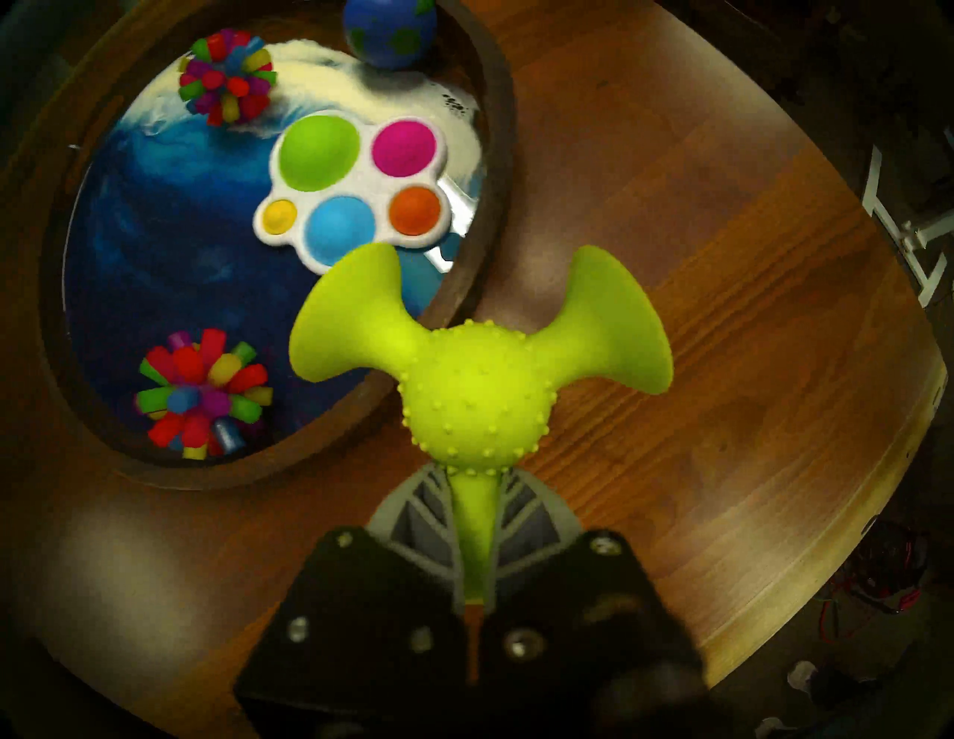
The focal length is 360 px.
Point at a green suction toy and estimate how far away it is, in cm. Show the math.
Pixel: (478, 386)
Opposite edges: (410, 430), (625, 269)
Apparent size = sqrt((625 - 410)^2 + (430 - 269)^2) = 269 px
Actual size ≈ 7.5 cm
Distance = focal length * actual size / apparent size = 360 * 7.5 / 269 = 10.0 cm
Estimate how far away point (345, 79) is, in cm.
24.1
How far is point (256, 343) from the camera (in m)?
0.23
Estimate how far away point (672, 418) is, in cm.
22.7
